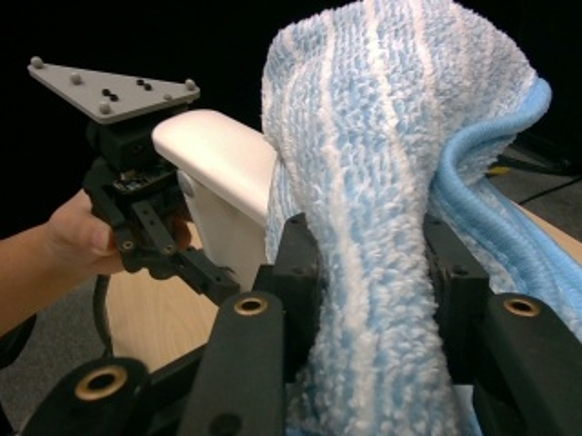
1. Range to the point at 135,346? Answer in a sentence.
Its depth is about 19.0 inches.
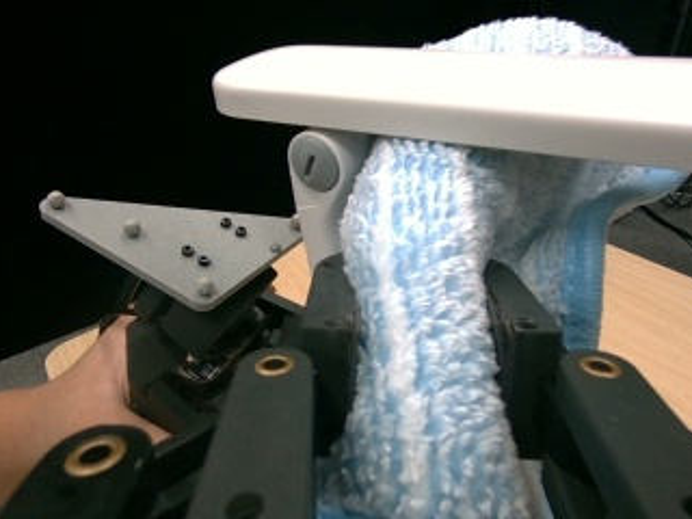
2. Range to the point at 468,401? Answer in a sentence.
Its depth is about 2.8 inches.
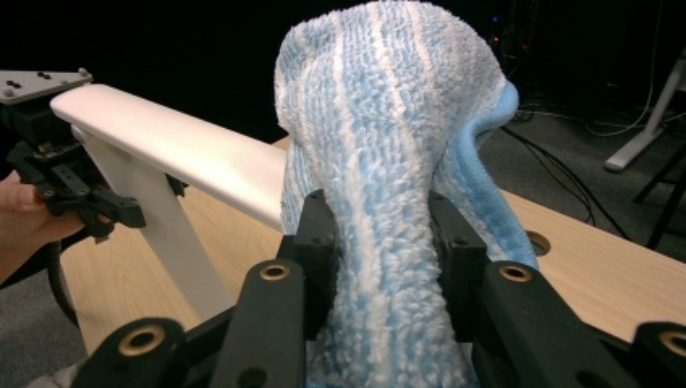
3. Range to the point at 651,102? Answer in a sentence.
Its depth is about 70.2 inches.
